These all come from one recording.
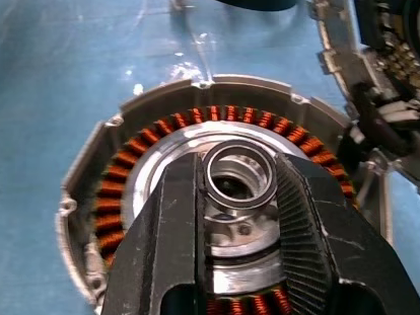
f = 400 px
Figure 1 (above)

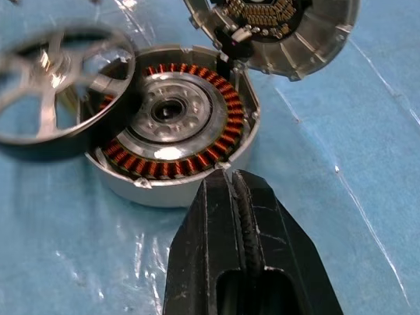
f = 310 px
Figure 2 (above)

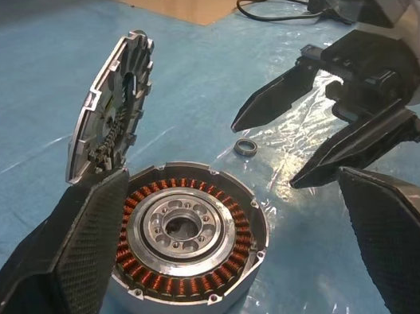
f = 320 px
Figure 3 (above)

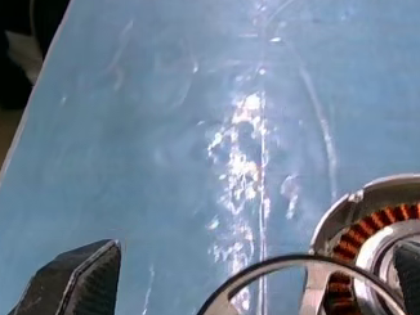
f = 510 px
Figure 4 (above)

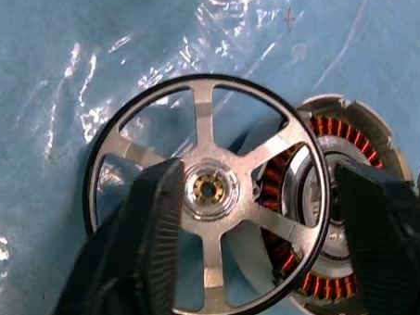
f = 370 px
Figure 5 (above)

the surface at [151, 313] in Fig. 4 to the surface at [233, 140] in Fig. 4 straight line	9.8 centimetres
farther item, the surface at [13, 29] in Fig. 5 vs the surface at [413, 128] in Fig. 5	the surface at [413, 128] in Fig. 5
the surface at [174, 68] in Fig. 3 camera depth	38.8 centimetres
